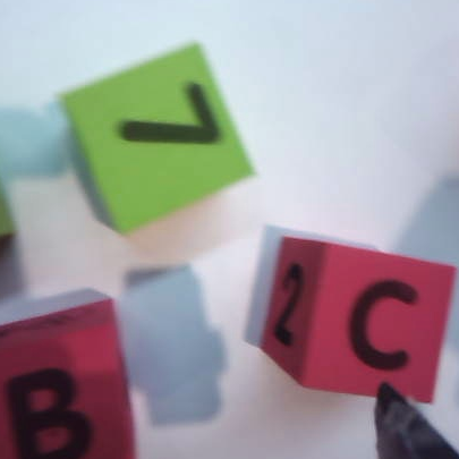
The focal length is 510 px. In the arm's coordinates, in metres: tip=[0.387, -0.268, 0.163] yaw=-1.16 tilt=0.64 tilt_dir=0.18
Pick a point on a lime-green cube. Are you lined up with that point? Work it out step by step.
Lime-green cube: pixel (158, 137)
Where the gripper would land, going straight down: (147, 318)
Gap right in the picture ≈ -0.001 m
Gap up in the picture ≈ 0.065 m
Picture right, in the arm's axes = (cos(yaw), sin(yaw)) = (cos(-1.16), sin(-1.16)) = (0.399, -0.917)
Picture up, in the arm's axes = (-sin(yaw), cos(yaw)) = (0.917, 0.399)
Move = gap right × picture right + gap up × picture up = -0.001 × (0.399, -0.917) + 0.065 × (0.917, 0.399) = (0.059, 0.027) m
New position = tip + move = (0.387, -0.268) + (0.059, 0.027) = (0.446, -0.241) m
Distance to move = √(0.059² + 0.027²) = 0.065 m
Lined up (within 0.02 m)? 0.065 ≥ 0.02, so no
